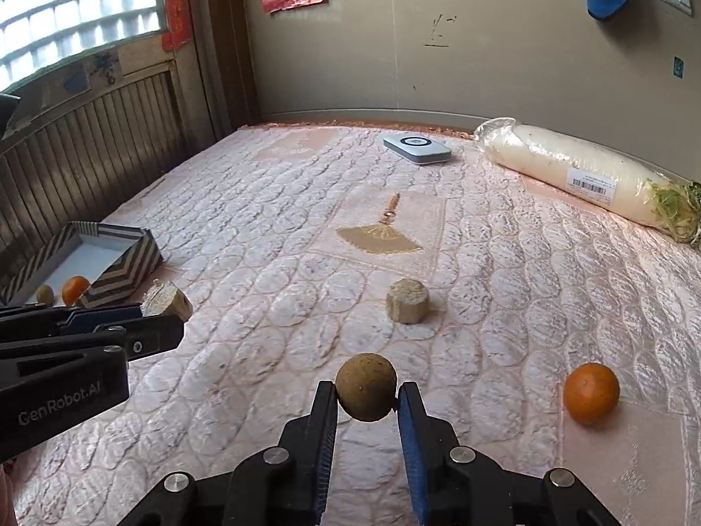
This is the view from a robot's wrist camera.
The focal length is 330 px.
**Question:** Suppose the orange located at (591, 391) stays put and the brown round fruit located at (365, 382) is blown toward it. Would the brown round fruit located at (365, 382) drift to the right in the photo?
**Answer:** Yes

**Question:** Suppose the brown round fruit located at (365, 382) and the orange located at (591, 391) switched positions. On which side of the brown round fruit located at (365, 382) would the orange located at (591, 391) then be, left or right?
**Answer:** Left

